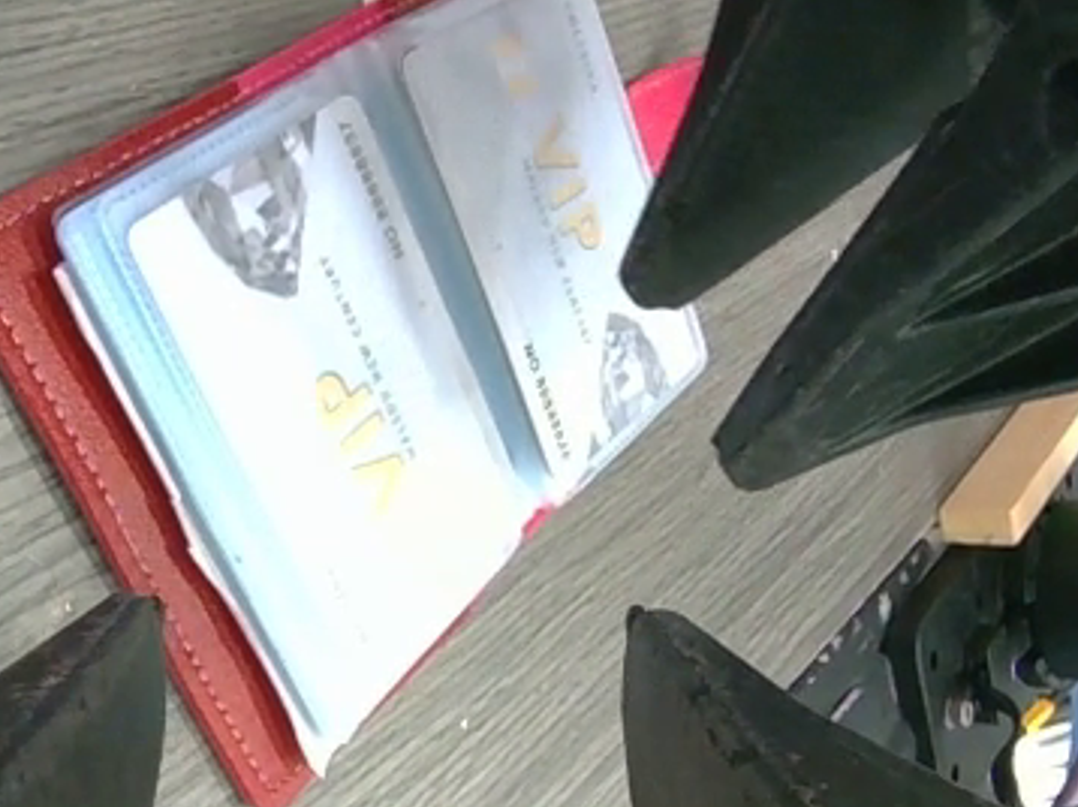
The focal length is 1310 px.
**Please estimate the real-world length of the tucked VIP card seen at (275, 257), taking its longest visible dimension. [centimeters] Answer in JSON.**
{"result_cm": 8.8}

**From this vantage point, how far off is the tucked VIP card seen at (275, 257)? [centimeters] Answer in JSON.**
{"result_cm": 20.4}

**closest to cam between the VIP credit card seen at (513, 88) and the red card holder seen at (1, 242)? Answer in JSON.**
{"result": "red card holder"}

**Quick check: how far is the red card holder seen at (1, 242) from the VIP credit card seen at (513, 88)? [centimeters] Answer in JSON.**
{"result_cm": 10.7}

